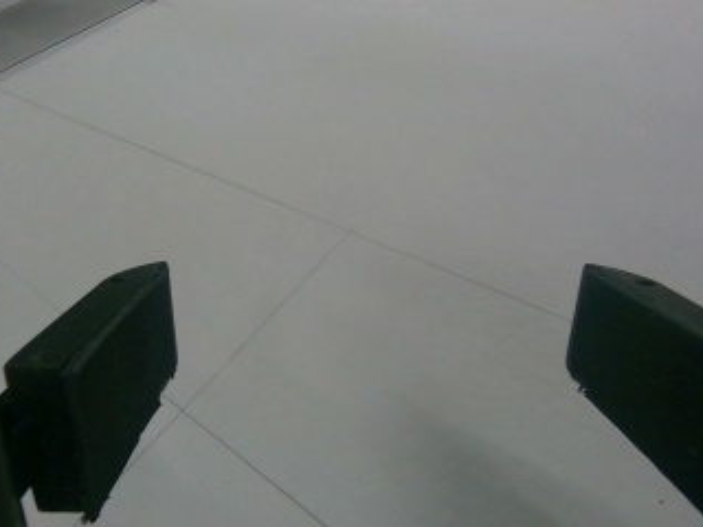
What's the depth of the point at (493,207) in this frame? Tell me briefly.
It's about 0.198 m away.
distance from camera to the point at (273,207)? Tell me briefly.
0.212 m, roughly.
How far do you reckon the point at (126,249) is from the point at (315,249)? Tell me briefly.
0.085 m
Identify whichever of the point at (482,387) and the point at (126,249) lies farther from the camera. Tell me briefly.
That's the point at (126,249).
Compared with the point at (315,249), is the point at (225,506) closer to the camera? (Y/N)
Y
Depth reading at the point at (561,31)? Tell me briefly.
It's 0.296 m away.
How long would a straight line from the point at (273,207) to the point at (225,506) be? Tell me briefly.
Straight line: 0.124 m.
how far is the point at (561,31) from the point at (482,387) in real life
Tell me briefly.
approx 0.250 m
